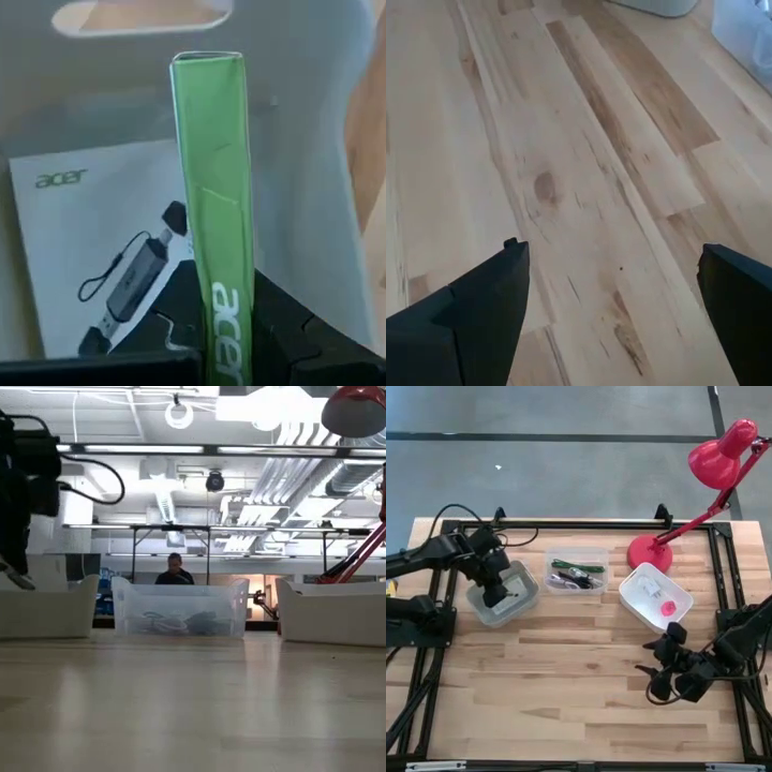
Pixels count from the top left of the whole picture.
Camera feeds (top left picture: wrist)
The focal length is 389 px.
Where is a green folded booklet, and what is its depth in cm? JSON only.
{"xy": [214, 227], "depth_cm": 7.7}
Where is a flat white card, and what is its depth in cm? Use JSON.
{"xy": [98, 245], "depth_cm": 17.5}
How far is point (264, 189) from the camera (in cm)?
20.0
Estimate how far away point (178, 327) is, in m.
0.070
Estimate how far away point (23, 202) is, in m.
0.167
